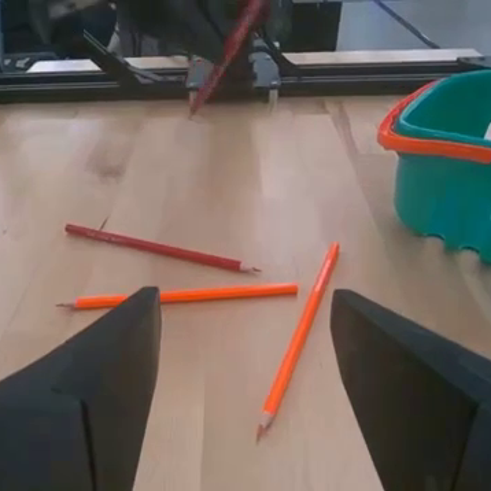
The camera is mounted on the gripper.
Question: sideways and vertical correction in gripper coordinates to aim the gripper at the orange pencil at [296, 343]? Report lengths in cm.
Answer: Shift 4.8 cm right and 10.4 cm down.

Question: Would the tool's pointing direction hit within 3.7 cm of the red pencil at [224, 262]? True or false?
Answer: false

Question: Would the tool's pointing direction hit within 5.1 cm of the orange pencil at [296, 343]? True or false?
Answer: false

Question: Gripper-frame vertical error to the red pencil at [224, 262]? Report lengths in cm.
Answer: You'd move 8.0 cm down.

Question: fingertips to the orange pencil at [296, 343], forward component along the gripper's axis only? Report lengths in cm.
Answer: 15.1 cm more.

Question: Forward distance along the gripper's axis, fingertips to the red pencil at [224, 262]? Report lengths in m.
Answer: Approximately 0.227 m.

